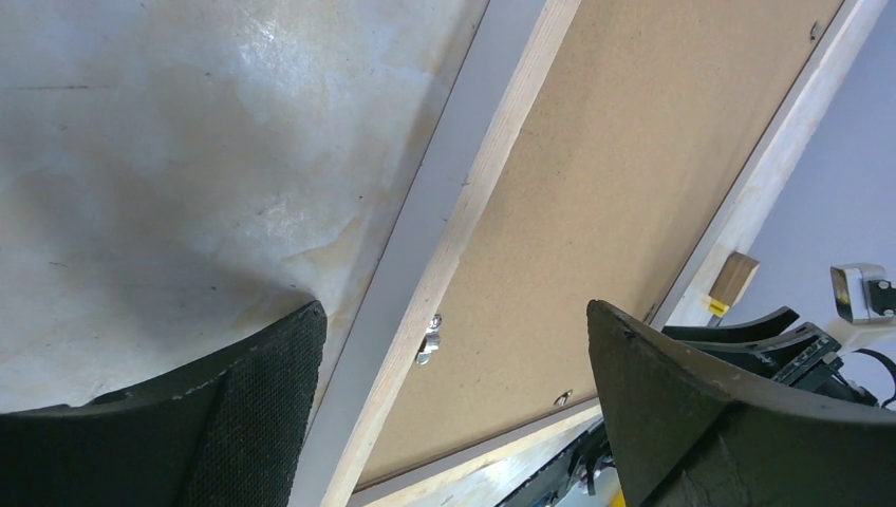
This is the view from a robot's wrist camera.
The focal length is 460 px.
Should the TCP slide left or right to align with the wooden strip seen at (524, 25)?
Right
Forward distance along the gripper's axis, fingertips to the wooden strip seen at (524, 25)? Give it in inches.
2 inches
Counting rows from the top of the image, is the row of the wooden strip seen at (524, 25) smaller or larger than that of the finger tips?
Smaller
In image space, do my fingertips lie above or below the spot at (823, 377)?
Above
